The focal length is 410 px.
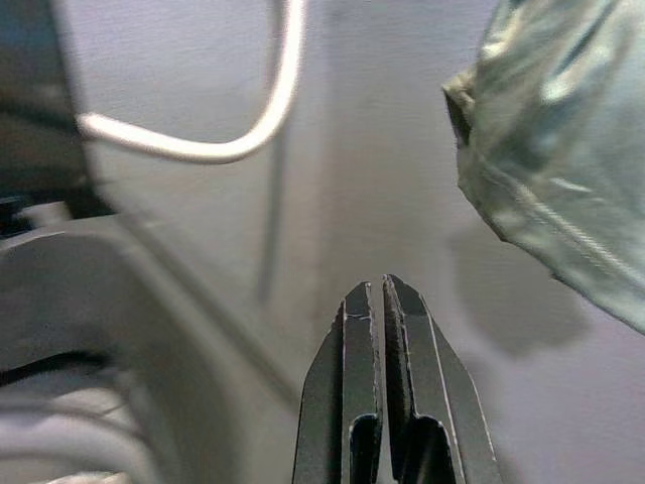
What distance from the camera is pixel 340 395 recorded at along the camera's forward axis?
74mm

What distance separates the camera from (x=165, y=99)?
45.5cm

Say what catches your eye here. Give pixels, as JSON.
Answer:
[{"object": "garment", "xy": [564, 151]}]

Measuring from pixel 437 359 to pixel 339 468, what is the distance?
27 mm

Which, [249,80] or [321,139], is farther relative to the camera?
[321,139]

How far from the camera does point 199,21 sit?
17.69 inches

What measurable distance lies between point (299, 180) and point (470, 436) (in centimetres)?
58.8

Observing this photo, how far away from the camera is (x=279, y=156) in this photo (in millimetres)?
601

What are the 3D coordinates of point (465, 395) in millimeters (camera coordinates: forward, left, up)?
(73, -25, -27)

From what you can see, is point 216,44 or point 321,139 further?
point 321,139

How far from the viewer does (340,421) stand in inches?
2.75

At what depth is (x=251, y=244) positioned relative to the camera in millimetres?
653

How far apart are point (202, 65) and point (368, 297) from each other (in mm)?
453

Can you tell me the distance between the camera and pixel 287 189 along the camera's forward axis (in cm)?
63.9

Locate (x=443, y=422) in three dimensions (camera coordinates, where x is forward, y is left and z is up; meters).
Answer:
(0.068, -0.019, -0.030)

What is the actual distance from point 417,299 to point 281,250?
1.965 feet

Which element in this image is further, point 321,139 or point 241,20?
point 321,139

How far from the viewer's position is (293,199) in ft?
2.161
